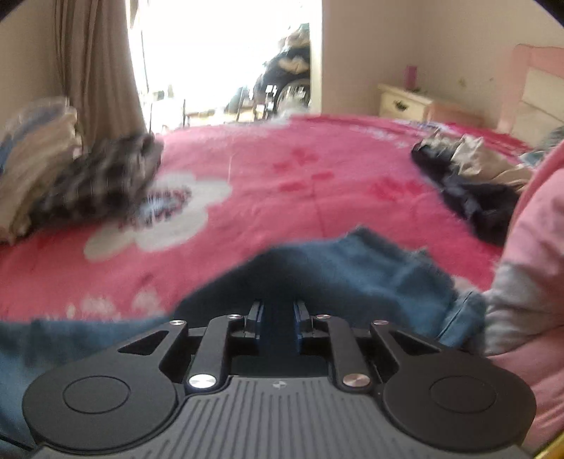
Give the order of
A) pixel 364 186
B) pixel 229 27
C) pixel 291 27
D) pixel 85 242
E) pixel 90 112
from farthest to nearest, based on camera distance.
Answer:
pixel 229 27
pixel 291 27
pixel 90 112
pixel 364 186
pixel 85 242

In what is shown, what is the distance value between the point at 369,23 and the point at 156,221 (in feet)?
5.700

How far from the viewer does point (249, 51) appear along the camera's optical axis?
191.8 cm

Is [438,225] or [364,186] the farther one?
[364,186]

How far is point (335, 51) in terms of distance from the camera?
130.1 centimetres

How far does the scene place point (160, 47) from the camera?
184.9 cm

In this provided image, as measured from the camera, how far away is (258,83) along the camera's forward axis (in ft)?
6.261

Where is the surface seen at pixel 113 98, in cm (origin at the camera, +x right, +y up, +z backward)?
(-106.1, 91.2, -124.0)

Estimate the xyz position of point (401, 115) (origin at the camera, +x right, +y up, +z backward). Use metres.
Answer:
(0.659, 0.686, -1.206)

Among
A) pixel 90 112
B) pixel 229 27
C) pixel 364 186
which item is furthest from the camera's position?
pixel 229 27

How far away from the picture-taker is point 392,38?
3.920 ft

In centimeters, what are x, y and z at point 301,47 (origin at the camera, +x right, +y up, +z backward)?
(15.8, 146.0, -157.9)

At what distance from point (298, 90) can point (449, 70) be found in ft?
3.808

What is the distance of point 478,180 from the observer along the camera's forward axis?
0.325 m

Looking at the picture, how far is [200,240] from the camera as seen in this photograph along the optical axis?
1.039 ft

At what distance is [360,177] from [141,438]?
469 millimetres

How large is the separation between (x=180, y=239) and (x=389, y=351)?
301 millimetres

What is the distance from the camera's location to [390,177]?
1.467 feet

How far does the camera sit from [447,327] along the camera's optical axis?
186 mm

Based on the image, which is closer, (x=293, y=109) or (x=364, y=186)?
(x=364, y=186)

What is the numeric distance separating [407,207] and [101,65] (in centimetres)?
182.7

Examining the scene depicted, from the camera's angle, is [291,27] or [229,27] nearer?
[291,27]

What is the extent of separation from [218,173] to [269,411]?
0.470 meters
